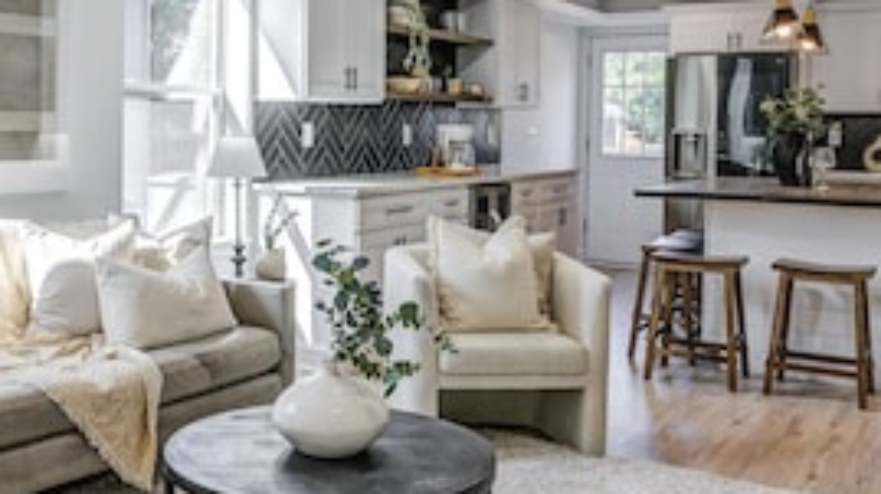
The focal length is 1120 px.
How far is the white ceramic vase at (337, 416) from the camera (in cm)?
270.5
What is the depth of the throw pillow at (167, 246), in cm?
427.3
